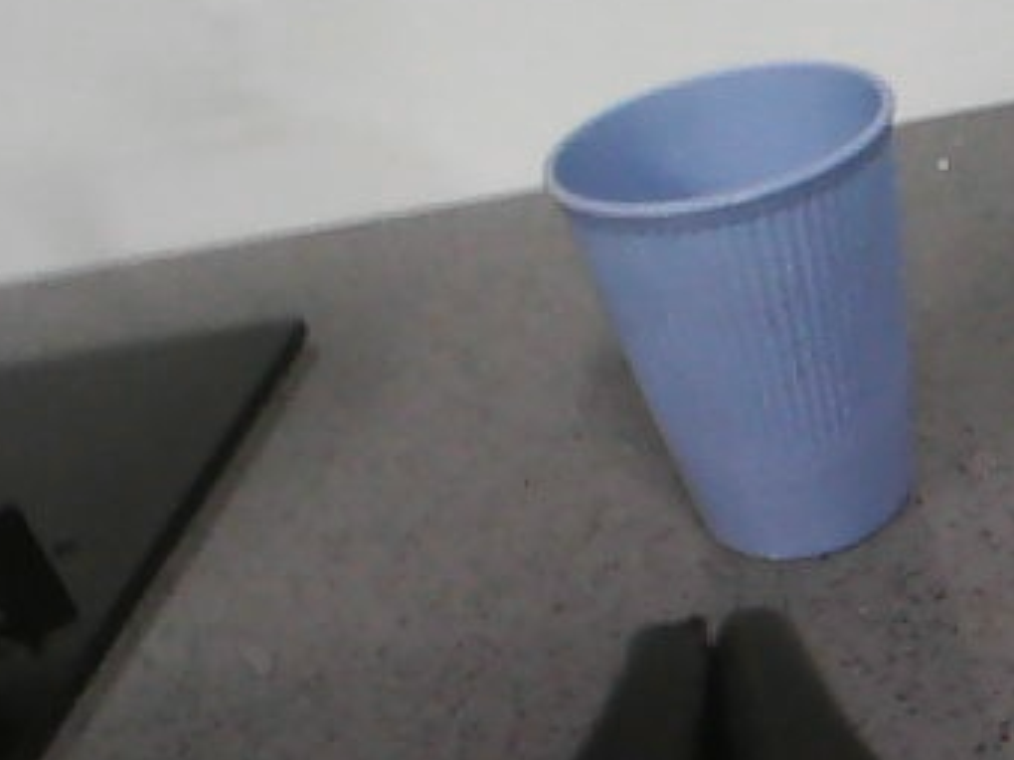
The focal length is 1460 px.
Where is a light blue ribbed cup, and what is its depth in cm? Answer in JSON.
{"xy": [764, 299], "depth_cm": 30.8}
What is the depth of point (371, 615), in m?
0.381
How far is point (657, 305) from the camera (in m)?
0.313
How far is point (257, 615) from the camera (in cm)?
39.3
